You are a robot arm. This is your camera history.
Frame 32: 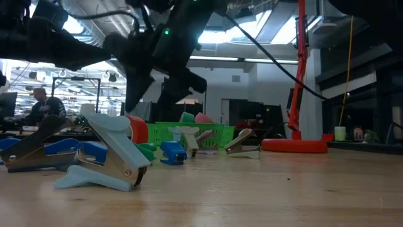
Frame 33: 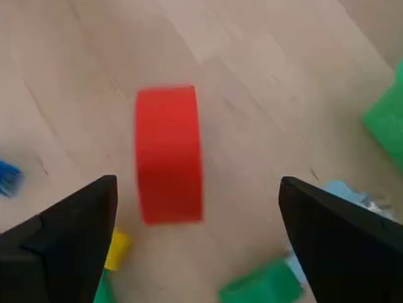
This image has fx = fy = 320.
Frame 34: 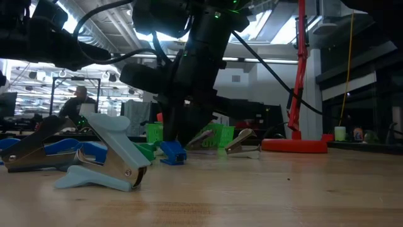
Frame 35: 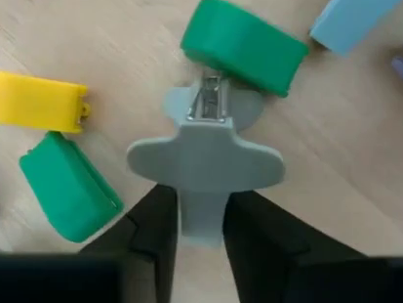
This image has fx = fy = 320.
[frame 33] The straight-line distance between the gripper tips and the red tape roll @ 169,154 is 1.9 cm.
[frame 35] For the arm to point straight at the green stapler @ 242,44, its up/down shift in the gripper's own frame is 4.8 cm up.
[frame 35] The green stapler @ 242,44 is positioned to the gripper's right.
